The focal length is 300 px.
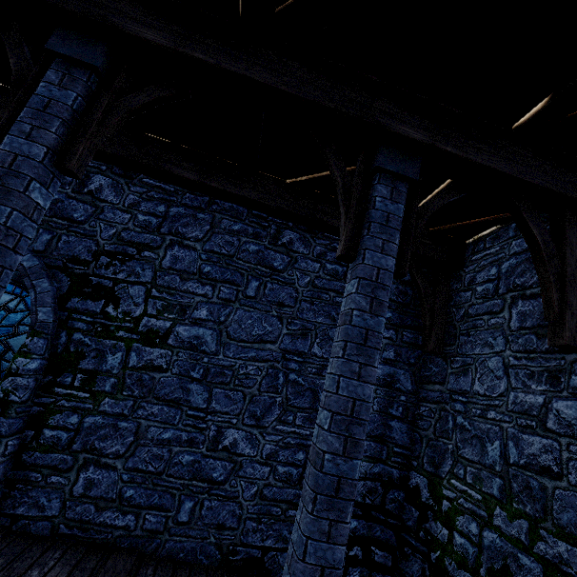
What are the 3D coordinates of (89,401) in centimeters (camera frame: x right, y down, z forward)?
(-302, 172, 469)

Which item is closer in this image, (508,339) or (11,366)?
(508,339)

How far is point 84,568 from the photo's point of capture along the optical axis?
3.84 metres

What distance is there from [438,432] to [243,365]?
3356 millimetres

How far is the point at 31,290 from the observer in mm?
4806

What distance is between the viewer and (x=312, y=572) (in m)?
2.27

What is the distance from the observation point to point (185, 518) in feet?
14.9

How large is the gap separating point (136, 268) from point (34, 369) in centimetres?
204

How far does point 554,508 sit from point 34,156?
19.2ft

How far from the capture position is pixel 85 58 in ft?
9.33

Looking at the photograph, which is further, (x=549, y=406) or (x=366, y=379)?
(x=549, y=406)

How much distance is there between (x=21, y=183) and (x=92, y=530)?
15.3ft

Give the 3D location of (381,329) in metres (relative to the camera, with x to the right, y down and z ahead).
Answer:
(0.86, 0.38, 2.79)

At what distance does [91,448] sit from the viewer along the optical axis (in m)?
4.55

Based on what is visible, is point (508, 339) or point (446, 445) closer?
point (508, 339)

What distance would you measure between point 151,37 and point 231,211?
3.09 meters

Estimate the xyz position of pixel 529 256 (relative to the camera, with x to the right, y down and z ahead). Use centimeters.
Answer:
(331, -43, 414)

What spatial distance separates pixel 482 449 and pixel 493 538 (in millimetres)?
928

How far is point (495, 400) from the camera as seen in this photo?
402 cm

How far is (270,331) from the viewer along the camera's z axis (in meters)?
5.39

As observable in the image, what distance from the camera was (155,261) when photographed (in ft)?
17.5

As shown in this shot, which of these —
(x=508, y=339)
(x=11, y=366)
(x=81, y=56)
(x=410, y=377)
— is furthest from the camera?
(x=410, y=377)

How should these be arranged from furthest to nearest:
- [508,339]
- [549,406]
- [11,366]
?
1. [11,366]
2. [508,339]
3. [549,406]
